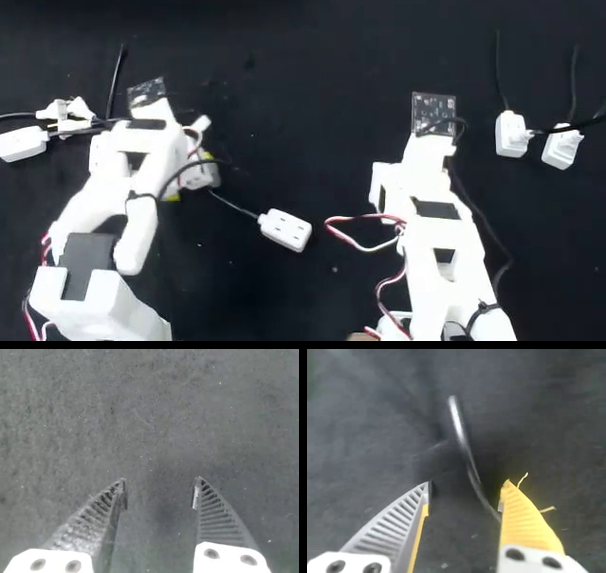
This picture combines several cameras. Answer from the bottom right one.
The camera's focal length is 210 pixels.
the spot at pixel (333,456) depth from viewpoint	10.5 cm
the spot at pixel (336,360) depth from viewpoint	8.7 cm
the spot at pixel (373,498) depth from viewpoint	11.7 cm
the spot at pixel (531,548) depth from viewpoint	7.6 cm
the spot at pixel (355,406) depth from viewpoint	9.5 cm
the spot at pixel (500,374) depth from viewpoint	9.5 cm
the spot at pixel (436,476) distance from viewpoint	11.3 cm
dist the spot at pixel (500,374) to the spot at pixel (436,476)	5.9 cm
